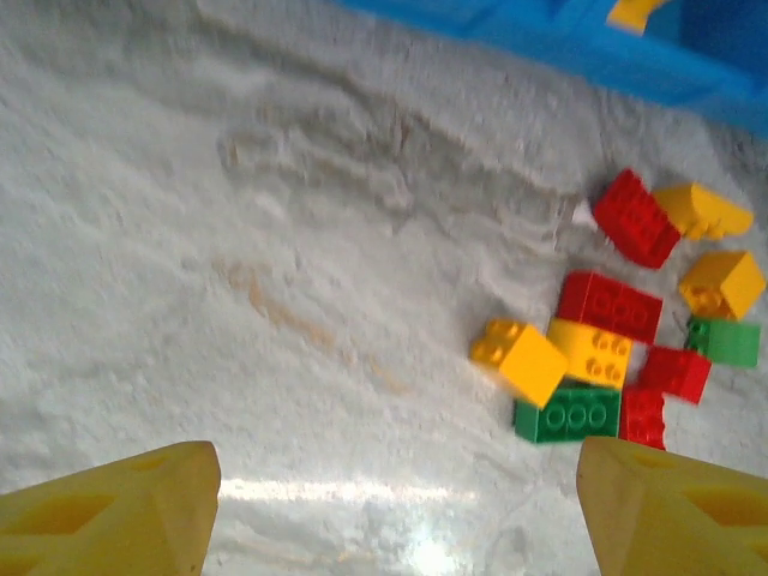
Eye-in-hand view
[request] Along the viewing direction, how far away is the blue plastic tray?
[reply] 0.259m
[request] Not the pixel distance, the real one: how far is the blue plastic tray at column 681, row 63 from the red two-by-four brick at column 598, row 300?
[reply] 0.140m
[request] For my lab report, what is the width of the red two-by-four brick at column 598, row 300?
[reply] 0.031m
